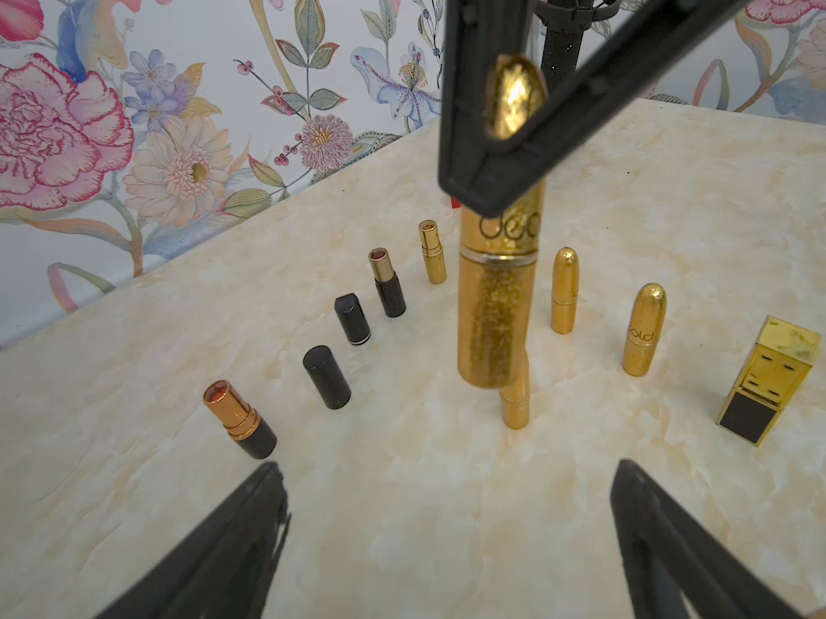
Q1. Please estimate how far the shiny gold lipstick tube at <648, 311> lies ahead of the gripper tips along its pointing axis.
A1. 139 millimetres

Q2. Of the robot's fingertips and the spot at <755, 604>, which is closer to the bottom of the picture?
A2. the spot at <755, 604>

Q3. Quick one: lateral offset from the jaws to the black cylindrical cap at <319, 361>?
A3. left 91 millimetres

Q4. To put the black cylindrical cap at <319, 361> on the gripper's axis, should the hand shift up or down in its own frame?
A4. down

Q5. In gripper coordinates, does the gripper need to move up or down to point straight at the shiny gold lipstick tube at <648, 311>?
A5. down

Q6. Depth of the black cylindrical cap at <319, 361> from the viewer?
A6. 268 millimetres

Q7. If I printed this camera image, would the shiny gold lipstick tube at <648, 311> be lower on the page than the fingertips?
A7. no

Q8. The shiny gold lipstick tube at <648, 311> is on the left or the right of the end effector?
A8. right

